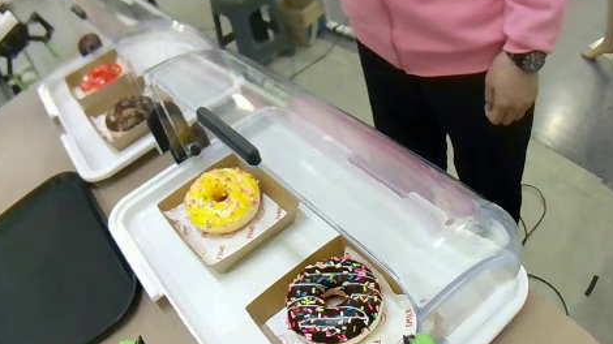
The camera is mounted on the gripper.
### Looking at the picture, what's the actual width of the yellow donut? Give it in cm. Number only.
9.1

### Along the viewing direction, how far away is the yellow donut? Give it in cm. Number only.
58.1

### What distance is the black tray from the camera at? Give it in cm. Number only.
57.9

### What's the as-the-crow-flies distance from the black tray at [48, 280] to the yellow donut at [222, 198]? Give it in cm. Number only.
27.5

